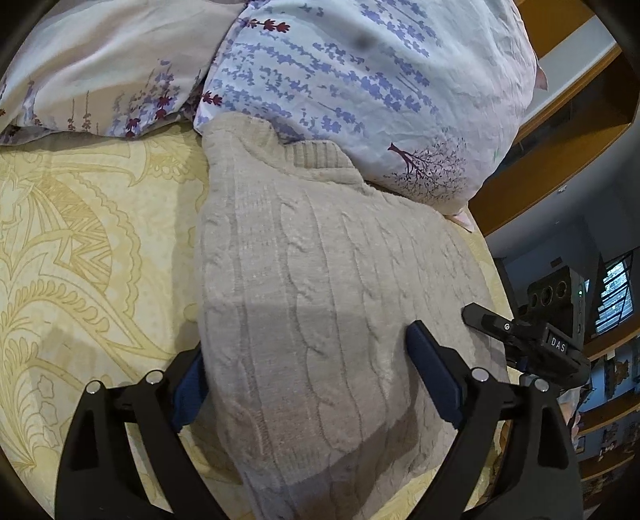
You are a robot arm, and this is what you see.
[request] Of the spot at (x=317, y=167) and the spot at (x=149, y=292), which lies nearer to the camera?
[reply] Should be the spot at (x=149, y=292).
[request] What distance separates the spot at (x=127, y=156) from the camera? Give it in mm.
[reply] That's 118 millimetres.
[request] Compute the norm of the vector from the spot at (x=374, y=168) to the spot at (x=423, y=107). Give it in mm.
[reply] I get 74 millimetres.
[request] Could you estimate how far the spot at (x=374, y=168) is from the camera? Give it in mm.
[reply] It's 208 millimetres away.
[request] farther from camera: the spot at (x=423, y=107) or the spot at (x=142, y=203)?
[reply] The spot at (x=423, y=107), I'd say.
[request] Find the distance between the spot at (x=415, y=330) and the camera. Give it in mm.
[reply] 107 millimetres or so.
